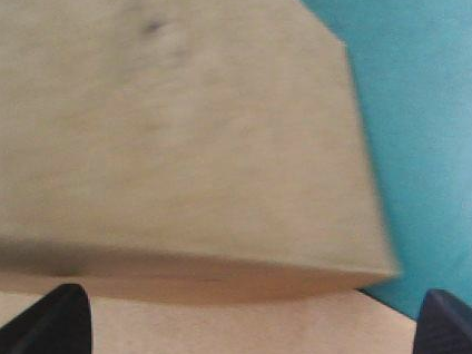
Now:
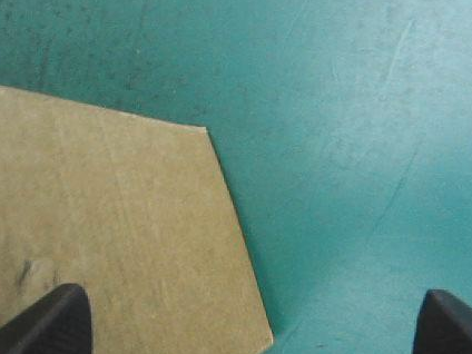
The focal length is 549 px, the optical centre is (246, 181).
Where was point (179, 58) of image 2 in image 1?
out of view
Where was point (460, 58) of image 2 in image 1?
out of view
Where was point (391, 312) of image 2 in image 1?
out of view
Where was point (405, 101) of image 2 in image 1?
out of view
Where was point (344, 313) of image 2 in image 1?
out of view
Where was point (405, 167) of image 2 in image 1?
out of view
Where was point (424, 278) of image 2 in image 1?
out of view
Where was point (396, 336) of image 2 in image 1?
out of view
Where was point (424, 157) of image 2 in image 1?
out of view
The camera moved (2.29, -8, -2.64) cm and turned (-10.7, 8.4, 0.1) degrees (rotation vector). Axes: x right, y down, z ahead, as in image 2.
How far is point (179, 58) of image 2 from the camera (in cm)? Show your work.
Same point in image 1: out of view, so can't triangulate
Depth ≈ 26.1 cm
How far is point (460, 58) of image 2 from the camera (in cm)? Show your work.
Same point in image 1: out of view, so can't triangulate
Depth ≈ 21.6 cm
